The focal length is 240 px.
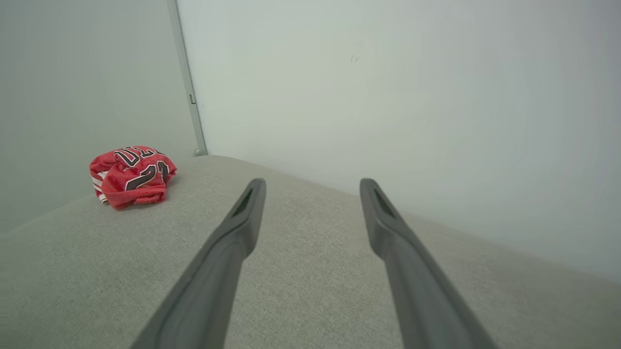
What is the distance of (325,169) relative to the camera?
2.322 feet

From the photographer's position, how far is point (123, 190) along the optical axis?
0.407 m

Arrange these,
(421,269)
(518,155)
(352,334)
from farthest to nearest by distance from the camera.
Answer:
1. (518,155)
2. (352,334)
3. (421,269)

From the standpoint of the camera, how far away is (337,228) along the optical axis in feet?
1.245

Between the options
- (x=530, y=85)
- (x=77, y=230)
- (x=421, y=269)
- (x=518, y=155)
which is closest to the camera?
(x=421, y=269)

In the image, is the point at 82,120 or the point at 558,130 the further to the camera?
the point at 82,120

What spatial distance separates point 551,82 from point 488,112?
0.103m

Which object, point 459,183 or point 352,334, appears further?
point 459,183

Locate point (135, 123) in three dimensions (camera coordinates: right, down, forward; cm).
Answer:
(-59.4, -16.4, 79.4)

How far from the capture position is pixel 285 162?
0.787 m

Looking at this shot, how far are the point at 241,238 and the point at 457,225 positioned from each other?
607 mm

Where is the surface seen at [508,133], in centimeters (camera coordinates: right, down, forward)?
(38.4, -7.5, 44.6)

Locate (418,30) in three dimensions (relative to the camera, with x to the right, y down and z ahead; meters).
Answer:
(0.222, -0.288, 0.472)

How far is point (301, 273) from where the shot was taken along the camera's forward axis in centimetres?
29.5

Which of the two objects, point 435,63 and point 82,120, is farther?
point 82,120

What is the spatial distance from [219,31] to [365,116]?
56.2 cm

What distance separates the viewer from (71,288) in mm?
277

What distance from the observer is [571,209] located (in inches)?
16.76

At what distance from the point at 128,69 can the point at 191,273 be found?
0.936 meters

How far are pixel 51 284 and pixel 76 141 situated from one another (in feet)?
1.907

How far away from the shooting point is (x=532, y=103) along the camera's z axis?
0.412 meters

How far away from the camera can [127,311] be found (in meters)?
0.251

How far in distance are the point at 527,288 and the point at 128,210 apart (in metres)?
0.619
